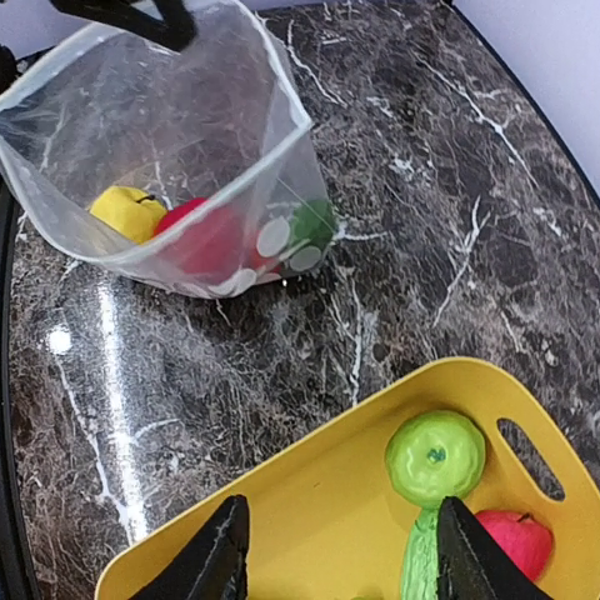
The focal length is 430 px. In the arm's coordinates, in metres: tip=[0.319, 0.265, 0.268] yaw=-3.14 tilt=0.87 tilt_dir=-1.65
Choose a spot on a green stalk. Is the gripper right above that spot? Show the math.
Green stalk: at (419, 574)
Where the gripper would land: (316, 491)
Error right in the image ≈ 0.075 m
Error up in the image ≈ -0.066 m
Image right, in the arm's axes = (cos(yaw), sin(yaw)) = (cos(-3.14), sin(-3.14)) = (-1.000, -0.002)
Image up, in the arm's axes = (-sin(yaw), cos(yaw)) = (0.002, -1.000)
Move = error right × image right + error up × image up = 0.075 × (-1.000, -0.002) + (-0.066) × (0.002, -1.000) = (-0.075, 0.066) m
Target = tip + move = (0.319, 0.265) + (-0.075, 0.066) = (0.244, 0.331) m
Distance to move = √((-0.075)² + 0.066²) = 0.100 m
Lined up (within 0.02 m)? 0.100 ≥ 0.02, so no
